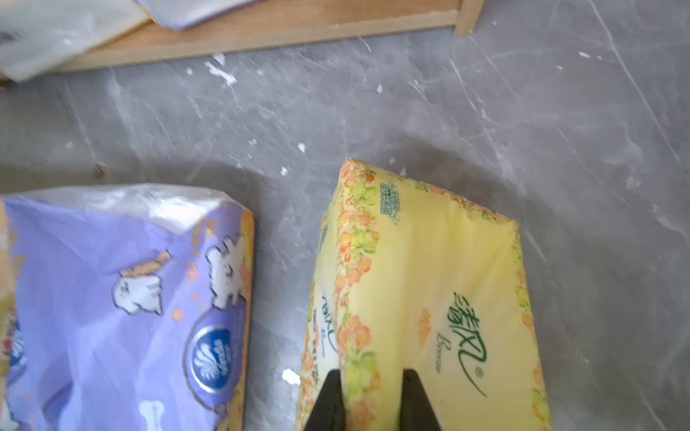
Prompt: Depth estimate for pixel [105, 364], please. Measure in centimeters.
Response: The camera is 14.4 centimeters from pixel [105, 364].

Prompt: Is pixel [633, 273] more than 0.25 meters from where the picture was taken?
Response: nope

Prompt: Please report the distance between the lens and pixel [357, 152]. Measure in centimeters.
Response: Roughly 19.4 centimeters.

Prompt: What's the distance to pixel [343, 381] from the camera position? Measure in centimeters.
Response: Somewhere near 8.1 centimeters.

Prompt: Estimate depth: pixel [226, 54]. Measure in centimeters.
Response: Maybe 21.3 centimeters.

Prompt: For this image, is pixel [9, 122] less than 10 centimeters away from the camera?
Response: nope

